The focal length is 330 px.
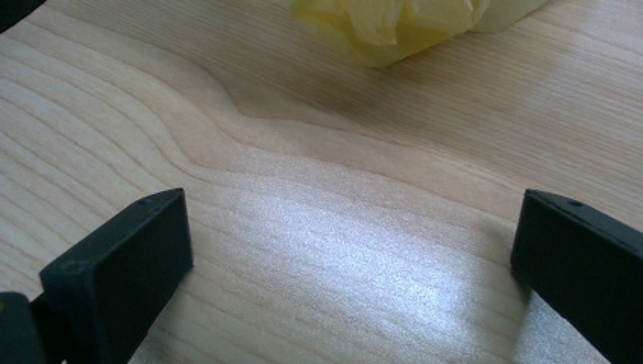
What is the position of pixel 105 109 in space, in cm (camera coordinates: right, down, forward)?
(-8.0, -2.7, 12.2)

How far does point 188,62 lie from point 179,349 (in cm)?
10.4

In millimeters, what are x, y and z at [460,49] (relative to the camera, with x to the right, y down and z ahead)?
(57, -54, 134)

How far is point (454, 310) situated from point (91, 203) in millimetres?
116

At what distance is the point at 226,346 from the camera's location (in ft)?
0.29

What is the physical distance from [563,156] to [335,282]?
8.9cm

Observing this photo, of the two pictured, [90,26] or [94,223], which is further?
[90,26]

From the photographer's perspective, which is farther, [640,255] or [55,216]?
[55,216]

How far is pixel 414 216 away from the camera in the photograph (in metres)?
0.10

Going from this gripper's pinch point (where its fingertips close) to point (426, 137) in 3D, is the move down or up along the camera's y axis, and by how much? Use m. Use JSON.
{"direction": "up", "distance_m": 0.022}

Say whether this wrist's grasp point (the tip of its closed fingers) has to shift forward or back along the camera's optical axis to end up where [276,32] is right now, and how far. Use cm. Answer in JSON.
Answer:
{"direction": "forward", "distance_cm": 2.7}

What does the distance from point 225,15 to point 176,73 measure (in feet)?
0.12

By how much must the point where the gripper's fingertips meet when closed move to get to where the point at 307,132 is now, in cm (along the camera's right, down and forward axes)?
(-1.4, -2.4, 0.5)

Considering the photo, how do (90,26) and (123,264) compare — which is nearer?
(123,264)

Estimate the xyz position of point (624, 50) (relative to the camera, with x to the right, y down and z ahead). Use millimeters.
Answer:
(123, -53, 133)

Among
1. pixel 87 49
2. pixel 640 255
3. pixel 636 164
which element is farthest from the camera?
pixel 87 49

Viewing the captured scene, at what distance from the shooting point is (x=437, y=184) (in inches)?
4.25

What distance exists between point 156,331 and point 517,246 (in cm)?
9.9

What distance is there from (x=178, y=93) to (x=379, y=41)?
0.08 meters

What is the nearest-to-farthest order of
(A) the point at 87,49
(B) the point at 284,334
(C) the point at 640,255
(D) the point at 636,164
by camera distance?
1. (C) the point at 640,255
2. (B) the point at 284,334
3. (D) the point at 636,164
4. (A) the point at 87,49

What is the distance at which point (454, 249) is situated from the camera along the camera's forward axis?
99 millimetres

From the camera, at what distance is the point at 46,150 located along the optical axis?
114 mm

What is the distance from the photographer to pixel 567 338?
88 millimetres

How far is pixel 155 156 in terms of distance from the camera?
0.11 m

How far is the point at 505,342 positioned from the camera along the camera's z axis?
0.09m

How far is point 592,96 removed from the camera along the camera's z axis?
0.405 ft

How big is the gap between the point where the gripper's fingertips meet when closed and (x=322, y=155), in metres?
0.02
